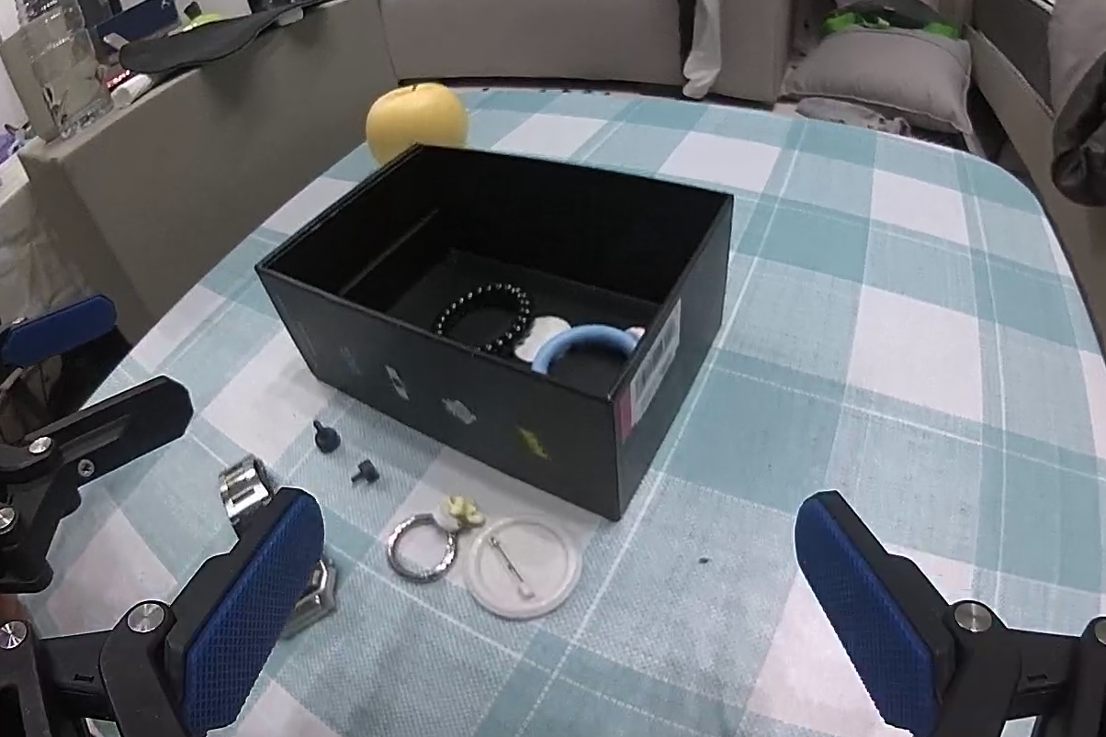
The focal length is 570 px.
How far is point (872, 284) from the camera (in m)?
0.277
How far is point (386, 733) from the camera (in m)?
0.146
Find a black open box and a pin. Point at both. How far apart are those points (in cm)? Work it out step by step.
Black open box: at (452, 371), depth: about 18.6 cm
Pin: at (526, 562), depth: about 19.1 cm
Offset in the image plane: about 7.3 cm
Depth offset = 19.1 - 18.6 = 0.5 cm
Straight-line distance = sqrt(offset in the image plane^2 + depth offset^2) = sqrt(7.3^2 + 0.5^2) = 7.3 cm
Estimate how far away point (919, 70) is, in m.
1.042
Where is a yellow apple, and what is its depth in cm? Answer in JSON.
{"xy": [419, 123], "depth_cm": 36.3}
